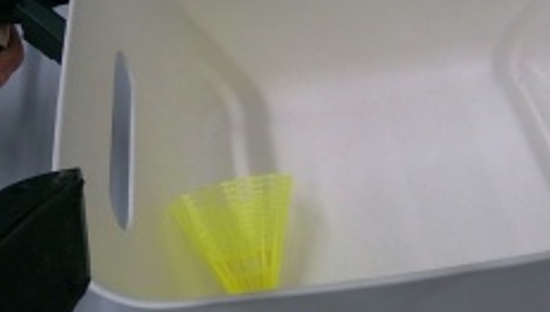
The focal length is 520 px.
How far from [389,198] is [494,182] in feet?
0.20

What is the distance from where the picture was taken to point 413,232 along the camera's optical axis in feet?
0.93

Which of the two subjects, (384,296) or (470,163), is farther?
(470,163)

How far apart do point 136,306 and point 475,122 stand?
0.813 feet

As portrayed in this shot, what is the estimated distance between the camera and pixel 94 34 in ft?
0.67

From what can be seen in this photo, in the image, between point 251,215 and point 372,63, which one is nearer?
point 251,215

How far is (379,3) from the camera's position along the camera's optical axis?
11.60 inches

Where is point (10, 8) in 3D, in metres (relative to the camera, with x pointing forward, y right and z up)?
(0.230, -0.118, 0.066)

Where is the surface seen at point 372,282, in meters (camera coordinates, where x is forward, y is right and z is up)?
(0.128, 0.024, -0.031)

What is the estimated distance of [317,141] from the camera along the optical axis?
0.32 m

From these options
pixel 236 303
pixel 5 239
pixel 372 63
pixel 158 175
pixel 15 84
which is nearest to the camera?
pixel 5 239

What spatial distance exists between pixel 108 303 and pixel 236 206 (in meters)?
0.10

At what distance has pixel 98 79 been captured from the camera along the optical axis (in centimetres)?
19.9

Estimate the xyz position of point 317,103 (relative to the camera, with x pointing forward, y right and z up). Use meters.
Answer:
(0.331, 0.027, 0.034)

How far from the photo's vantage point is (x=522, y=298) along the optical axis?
0.585 ft

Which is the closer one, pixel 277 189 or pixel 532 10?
pixel 277 189

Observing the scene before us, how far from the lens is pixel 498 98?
0.32m

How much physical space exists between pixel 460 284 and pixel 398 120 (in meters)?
0.19

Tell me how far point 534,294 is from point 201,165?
7.55 inches

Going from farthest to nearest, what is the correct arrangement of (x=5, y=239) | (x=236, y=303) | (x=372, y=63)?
(x=372, y=63)
(x=236, y=303)
(x=5, y=239)

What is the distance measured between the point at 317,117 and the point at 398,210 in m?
0.08

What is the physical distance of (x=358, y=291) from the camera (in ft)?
0.43

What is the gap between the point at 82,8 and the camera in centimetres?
19.7
